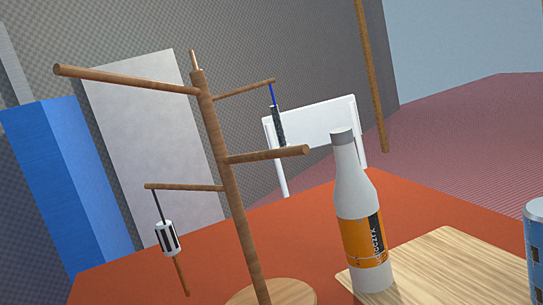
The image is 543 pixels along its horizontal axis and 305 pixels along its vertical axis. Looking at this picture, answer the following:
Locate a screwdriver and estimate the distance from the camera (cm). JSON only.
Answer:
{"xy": [171, 248], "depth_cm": 55.4}

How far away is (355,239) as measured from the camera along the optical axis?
53.9cm

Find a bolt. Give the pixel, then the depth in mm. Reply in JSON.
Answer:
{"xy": [278, 127], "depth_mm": 547}

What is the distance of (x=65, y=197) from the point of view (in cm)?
139.4

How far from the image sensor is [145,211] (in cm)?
236.3

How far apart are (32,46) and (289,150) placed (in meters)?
2.16

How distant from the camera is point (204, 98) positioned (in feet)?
1.59

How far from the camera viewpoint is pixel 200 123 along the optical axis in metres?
2.86

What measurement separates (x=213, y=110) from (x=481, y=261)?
42.6cm

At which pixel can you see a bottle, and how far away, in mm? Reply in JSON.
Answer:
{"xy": [359, 217], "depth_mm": 528}

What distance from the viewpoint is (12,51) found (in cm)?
193.7

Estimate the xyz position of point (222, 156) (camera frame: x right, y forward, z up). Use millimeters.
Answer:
(-62, 503, -5)

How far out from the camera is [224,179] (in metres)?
0.51

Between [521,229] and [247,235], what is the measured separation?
0.42 m

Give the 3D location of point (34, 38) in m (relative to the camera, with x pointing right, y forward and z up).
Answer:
(-1.223, 2.103, 0.590)

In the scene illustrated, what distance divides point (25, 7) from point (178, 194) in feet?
4.11

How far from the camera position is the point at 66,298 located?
7.158 feet
